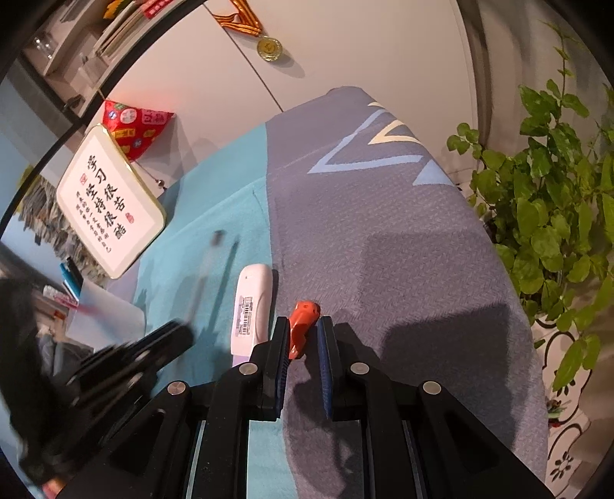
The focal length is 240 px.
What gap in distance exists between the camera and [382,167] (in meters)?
0.18

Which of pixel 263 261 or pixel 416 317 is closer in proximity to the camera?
pixel 416 317

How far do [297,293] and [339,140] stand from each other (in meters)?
0.17

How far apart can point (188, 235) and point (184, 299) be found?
9.7 cm

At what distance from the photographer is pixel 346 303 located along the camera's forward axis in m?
0.14

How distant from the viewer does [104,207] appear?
0.953 feet

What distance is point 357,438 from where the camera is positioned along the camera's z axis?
99 mm

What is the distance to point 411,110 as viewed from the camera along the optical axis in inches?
19.08

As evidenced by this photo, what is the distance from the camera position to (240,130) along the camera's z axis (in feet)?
1.74

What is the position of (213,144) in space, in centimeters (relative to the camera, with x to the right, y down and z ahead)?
(-25.0, -32.0, 55.4)

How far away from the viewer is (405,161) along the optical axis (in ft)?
0.58

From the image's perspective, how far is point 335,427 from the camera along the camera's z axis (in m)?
0.11

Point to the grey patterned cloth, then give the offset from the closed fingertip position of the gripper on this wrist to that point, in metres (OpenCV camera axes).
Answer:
(384, 230), offset (0.053, -0.058, 0.026)

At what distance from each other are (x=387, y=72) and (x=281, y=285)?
22.13 inches

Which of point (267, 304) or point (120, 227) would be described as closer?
point (267, 304)

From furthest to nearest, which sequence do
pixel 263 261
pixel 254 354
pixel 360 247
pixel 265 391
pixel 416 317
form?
1. pixel 263 261
2. pixel 360 247
3. pixel 416 317
4. pixel 254 354
5. pixel 265 391

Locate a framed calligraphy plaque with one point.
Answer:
(111, 200)

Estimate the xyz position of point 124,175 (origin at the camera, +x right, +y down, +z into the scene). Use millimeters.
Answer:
(-288, -138, 277)

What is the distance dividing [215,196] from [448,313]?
0.29m
